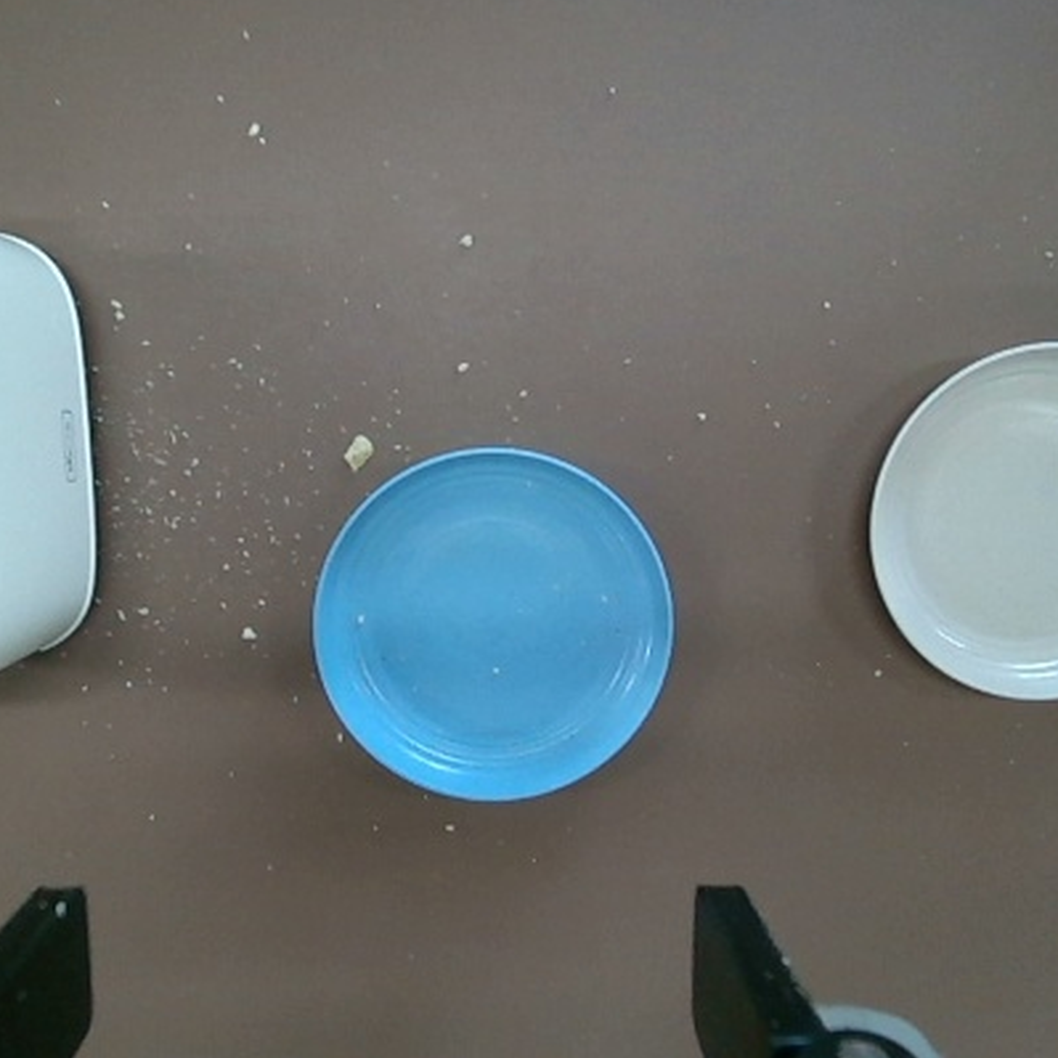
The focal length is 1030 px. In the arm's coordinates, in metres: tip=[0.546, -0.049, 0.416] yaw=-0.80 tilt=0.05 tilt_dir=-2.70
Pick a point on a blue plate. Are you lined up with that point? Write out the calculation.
Blue plate: pixel (494, 613)
Spot straight below the gripper: (453, 532)
Offset right in the image: about 0.023 m
Offset up in the image: about -0.047 m
Image right, in the arm's axes = (cos(yaw), sin(yaw)) = (cos(-0.80), sin(-0.80)) = (0.697, -0.717)
Image up, in the arm's axes = (-sin(yaw), cos(yaw)) = (0.717, 0.697)
Move = offset right * image right + offset up * image up = 0.023 * (0.697, -0.717) + (-0.047) * (0.717, 0.697) = (-0.018, -0.049) m
New position = tip + move = (0.546, -0.049) + (-0.018, -0.049) = (0.528, -0.098) m
Length of the move = sqrt((-0.018)^2 + (-0.049)^2) = 0.052 m
Lined up (within 0.02 m)? 0.052 >= 0.02, so no
